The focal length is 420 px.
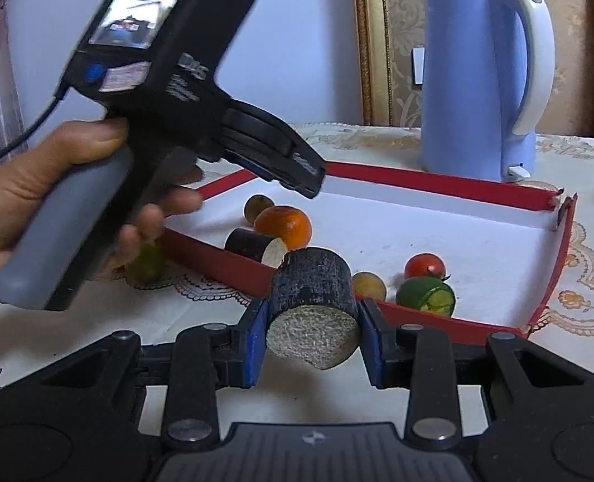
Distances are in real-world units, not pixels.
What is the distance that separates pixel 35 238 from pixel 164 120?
77 mm

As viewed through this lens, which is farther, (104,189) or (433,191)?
(433,191)

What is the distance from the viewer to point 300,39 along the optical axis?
1018 mm

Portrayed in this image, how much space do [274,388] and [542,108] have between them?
0.367m

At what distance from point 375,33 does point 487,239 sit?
0.750 m

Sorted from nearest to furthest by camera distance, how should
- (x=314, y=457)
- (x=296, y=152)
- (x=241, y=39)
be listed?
(x=314, y=457), (x=296, y=152), (x=241, y=39)

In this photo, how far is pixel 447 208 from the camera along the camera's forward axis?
0.362 metres

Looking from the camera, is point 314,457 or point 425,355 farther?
point 425,355

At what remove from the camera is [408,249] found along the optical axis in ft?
1.044

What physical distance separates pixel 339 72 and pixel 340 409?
3.299 feet

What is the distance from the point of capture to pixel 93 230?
175 mm

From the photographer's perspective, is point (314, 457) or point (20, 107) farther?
point (20, 107)

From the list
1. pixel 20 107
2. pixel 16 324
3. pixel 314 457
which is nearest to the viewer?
pixel 314 457

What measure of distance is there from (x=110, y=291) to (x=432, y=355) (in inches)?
11.29

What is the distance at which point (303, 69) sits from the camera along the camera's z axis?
1.052 meters

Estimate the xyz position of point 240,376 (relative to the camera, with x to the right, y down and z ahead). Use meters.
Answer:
(-0.014, 0.033, 0.096)

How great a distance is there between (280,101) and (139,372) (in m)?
1.095

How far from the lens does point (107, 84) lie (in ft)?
0.520

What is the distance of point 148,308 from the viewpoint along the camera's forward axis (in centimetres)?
28.3

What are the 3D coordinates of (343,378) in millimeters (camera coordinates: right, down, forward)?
(24, 71, 208)

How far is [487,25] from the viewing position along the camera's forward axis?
36.8cm

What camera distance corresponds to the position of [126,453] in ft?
0.169

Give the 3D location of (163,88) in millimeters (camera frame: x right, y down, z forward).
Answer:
(-55, -62, 157)
